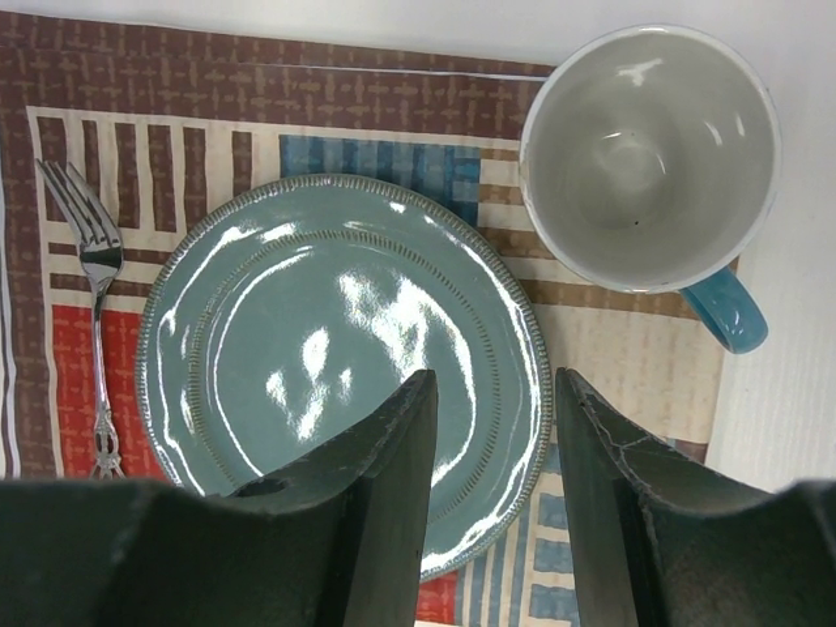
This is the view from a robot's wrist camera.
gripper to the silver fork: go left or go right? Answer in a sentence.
Compared with the jaws, the silver fork is off to the left.
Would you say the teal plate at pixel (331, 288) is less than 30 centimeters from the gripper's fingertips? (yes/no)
Yes
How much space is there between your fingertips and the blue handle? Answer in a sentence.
The gap from the gripper tips to the blue handle is around 9.5 centimeters.
